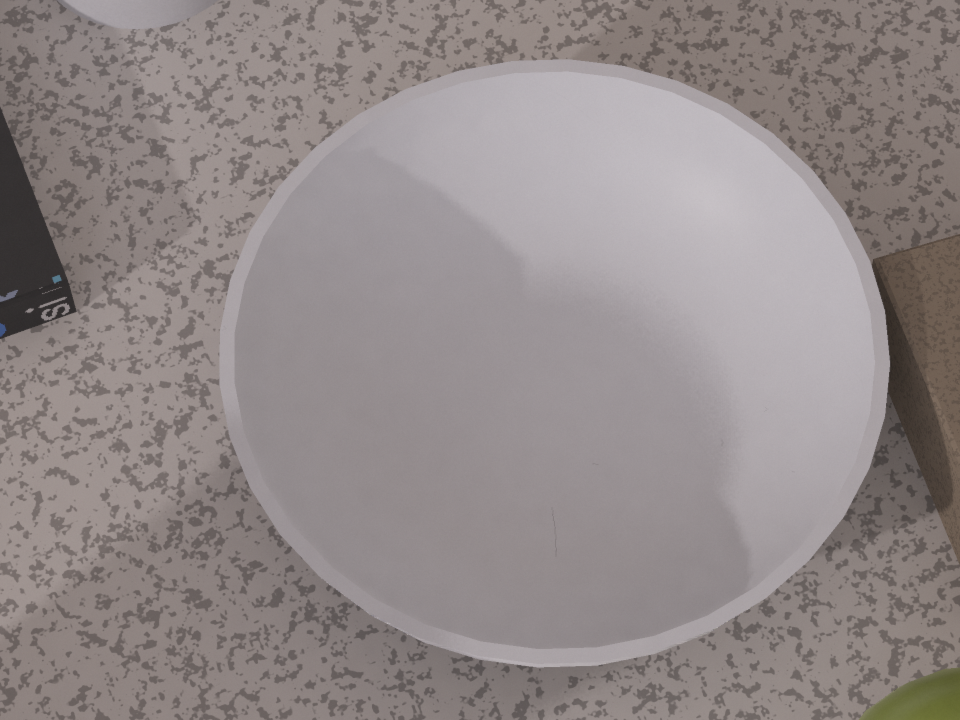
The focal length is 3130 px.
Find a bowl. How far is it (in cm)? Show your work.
Position in the image: (554, 362)
Endpoints: (220, 363), (889, 363)
Span in pixels = 889 - 220 = 669 px
True span ≈ 13.4 cm
Depth = focal length × true span / span in pixels = 3130 × 13.4 / 669 = 62.7 cm
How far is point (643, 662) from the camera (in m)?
0.636
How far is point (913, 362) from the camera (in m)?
0.634
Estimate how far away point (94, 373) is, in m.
0.664
